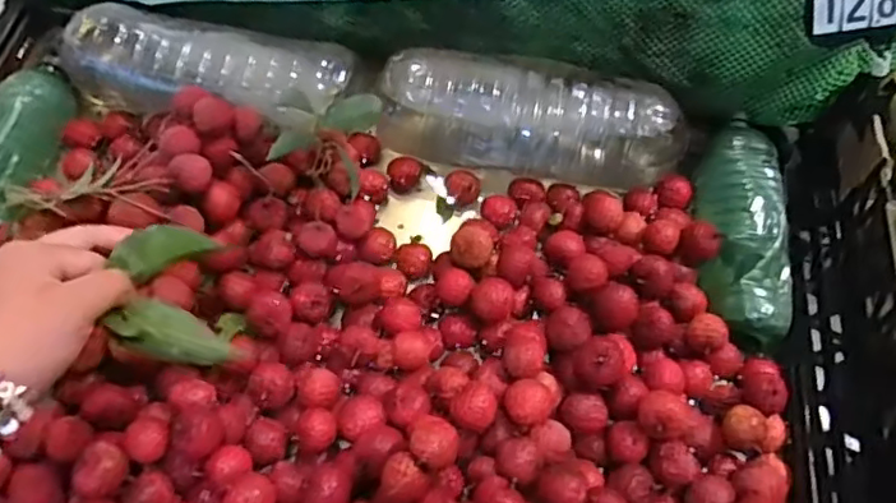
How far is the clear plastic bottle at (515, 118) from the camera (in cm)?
64.8
